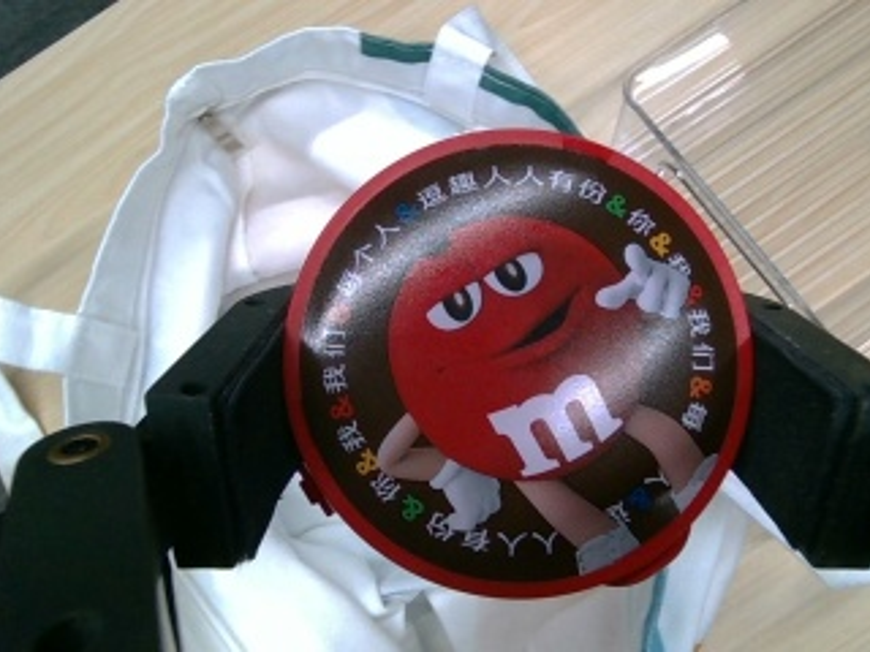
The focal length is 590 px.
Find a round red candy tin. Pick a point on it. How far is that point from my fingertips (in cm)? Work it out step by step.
Where the fingertips would meet: pixel (520, 336), depth ≈ 11.2 cm
Round red candy tin: pixel (517, 346), depth ≈ 8.0 cm
Forward = object depth − fingertip depth = 8.0 − 11.2 = -3.2 cm
Right of the fingertips ≈ -0.3 cm
Down from the fingertips ≈ 0.1 cm
Straight-line distance = √(forward² + right² + down²) = √((-3.2)² + (-0.3)² + 0.1²) = 3.2 cm
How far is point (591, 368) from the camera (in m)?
0.080
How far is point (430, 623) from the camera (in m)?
0.263
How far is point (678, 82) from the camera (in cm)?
31.8
